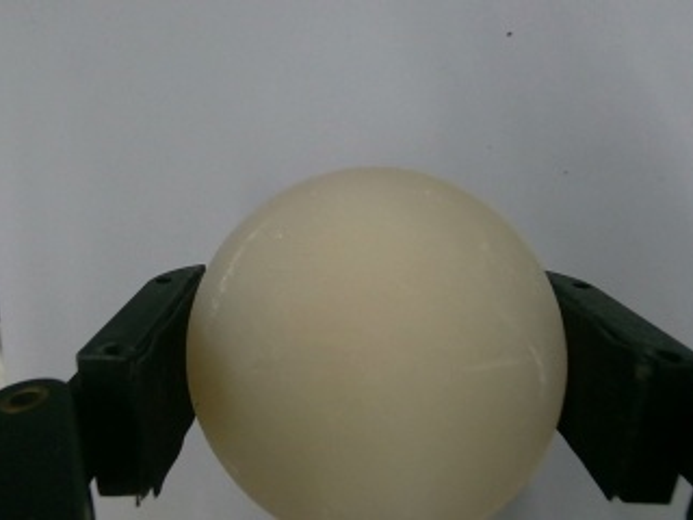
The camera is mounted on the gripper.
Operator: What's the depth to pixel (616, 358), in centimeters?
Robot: Approx. 7.2 cm.
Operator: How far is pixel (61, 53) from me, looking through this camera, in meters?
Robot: Approx. 0.155 m.
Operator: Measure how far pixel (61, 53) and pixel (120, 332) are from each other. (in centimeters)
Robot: Approx. 13.6 cm.
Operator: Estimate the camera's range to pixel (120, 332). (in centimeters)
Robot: Approx. 6.8 cm.
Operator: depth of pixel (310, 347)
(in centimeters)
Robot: Approx. 7.4 cm.
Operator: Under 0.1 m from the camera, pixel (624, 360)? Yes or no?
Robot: Yes.
